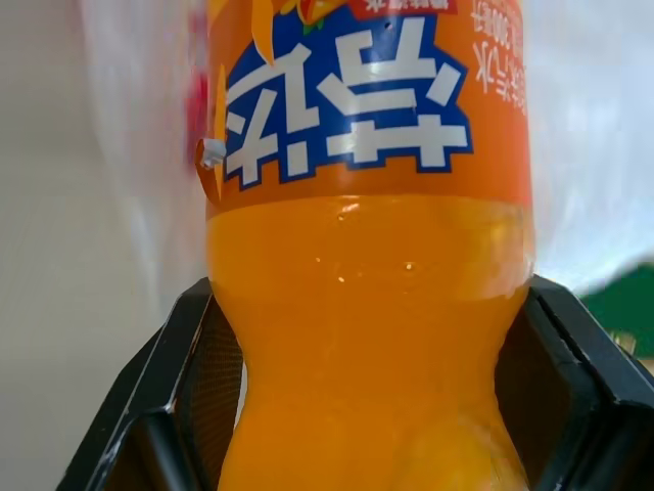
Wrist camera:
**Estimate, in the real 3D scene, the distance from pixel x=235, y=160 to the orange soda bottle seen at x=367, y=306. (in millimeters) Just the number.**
32

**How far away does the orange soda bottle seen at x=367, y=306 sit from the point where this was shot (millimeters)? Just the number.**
58

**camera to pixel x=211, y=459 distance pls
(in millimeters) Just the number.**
65

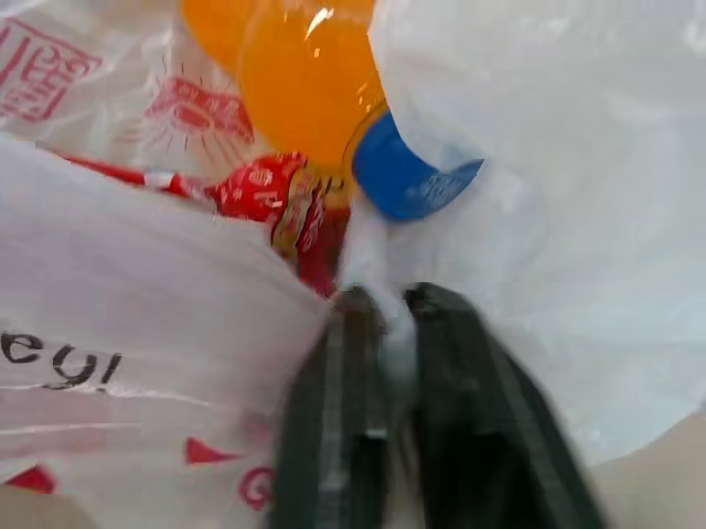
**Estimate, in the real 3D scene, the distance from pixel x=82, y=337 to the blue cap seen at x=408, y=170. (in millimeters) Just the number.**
73

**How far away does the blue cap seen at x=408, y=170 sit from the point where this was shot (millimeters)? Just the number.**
96

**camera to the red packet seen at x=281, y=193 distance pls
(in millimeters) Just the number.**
101

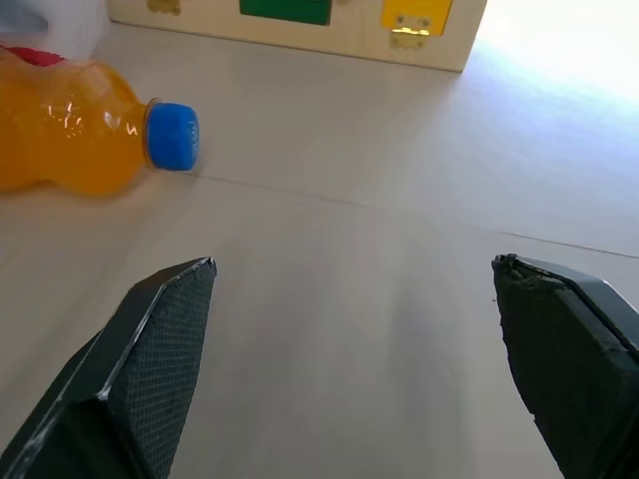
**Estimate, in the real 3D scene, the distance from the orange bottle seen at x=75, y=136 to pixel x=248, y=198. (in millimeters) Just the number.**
77

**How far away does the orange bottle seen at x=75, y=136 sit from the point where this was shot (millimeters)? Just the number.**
162

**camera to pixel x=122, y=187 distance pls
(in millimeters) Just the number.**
189

